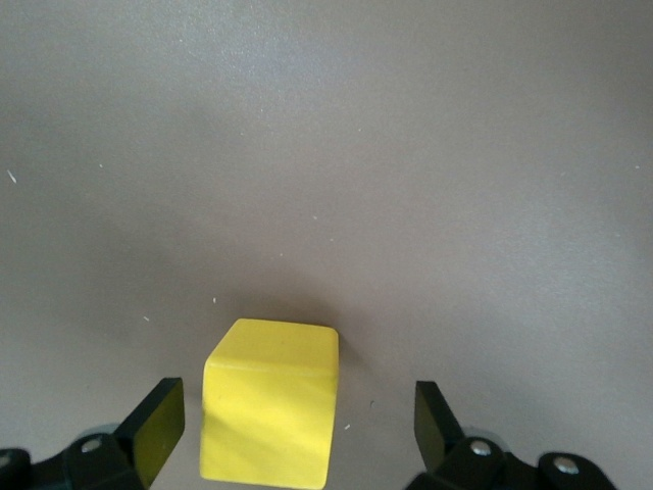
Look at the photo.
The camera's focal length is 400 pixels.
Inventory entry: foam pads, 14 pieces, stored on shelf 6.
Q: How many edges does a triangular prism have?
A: A triangular prism has nine edges.
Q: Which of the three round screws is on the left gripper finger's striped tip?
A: The left gripper finger has no striped tip; it is plain black.
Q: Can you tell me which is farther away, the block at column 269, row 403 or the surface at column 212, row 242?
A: the surface at column 212, row 242
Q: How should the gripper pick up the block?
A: Centre the open fingers over the block, then close them gently on two opposite sides.
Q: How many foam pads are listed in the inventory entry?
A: 14 pieces
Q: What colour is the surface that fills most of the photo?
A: Greyish beige
